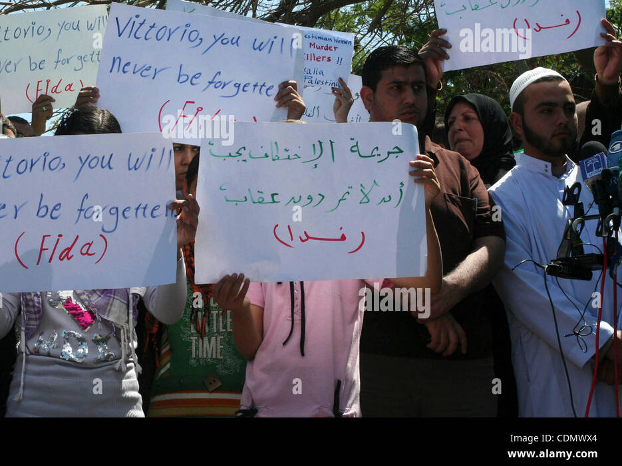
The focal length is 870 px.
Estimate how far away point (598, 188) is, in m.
2.762
